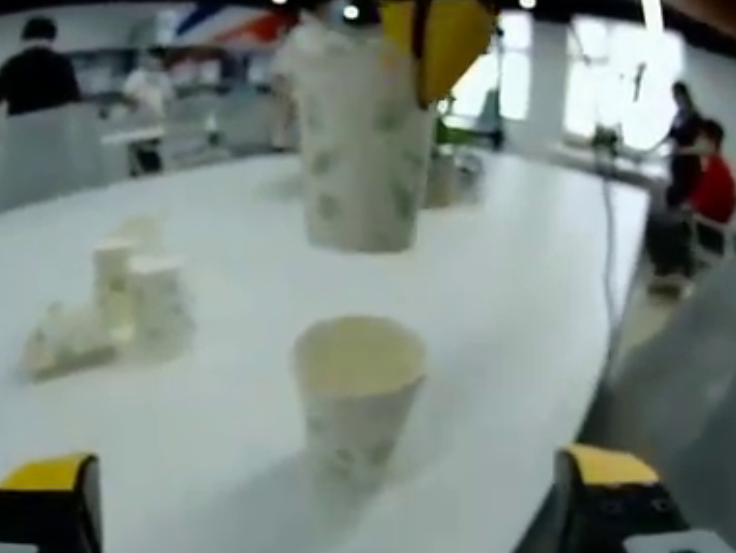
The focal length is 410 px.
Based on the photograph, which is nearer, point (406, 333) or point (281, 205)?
point (406, 333)

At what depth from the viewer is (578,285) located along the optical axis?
54.0cm

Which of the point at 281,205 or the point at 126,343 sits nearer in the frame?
the point at 126,343

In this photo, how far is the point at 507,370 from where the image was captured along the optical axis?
351 mm

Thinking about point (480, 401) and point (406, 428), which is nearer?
point (406, 428)

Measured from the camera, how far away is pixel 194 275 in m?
0.482

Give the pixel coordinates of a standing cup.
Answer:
(358, 393)

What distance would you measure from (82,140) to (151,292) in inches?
36.91

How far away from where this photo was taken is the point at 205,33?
4.555 meters

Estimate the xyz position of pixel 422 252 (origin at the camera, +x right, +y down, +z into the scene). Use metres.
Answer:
(0.080, -0.035, 0.607)

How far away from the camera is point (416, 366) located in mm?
219

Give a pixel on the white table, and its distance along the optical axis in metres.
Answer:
[43, 426], 0.223 metres

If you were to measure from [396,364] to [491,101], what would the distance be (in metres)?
2.232

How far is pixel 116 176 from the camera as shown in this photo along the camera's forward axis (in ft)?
8.132

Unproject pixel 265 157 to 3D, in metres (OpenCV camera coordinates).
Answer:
(-0.353, -0.420, 1.377)

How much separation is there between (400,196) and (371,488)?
0.572ft

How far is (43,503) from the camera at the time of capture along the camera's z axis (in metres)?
0.058

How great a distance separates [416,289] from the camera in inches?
19.43

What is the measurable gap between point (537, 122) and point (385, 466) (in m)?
5.643
